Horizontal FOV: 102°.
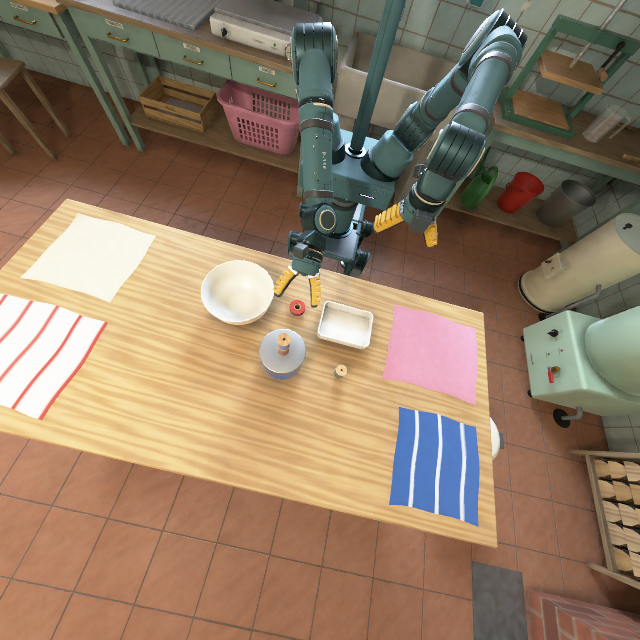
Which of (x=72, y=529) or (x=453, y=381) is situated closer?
(x=453, y=381)

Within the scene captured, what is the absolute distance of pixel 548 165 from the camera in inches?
80.62

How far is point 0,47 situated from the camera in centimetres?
212.2

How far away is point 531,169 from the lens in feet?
6.886

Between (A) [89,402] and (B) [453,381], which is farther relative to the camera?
(B) [453,381]

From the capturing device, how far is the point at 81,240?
2.656ft

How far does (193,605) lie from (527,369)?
7.440ft

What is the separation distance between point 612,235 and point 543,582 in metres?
1.921

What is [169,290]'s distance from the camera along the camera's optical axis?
0.786 meters

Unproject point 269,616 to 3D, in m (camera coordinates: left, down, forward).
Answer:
(0.218, 1.279, 1.107)

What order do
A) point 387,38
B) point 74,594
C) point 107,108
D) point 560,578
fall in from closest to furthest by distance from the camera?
point 387,38
point 74,594
point 560,578
point 107,108

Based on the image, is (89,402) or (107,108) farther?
(107,108)

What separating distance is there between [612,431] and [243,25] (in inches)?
125.80

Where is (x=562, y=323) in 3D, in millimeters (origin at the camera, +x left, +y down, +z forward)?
(-1475, 21, 1561)

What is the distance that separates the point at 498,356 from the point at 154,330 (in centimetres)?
203.0

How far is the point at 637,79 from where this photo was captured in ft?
5.076

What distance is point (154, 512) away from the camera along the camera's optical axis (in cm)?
118.9

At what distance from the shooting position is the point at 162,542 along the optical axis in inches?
45.36

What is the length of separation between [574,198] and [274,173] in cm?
245.6

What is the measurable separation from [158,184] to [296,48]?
6.337 ft

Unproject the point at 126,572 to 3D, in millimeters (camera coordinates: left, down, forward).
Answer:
(827, 1079, 1097)

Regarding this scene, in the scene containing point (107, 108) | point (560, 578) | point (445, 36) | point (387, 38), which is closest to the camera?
point (387, 38)

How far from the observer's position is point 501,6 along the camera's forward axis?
1.420m
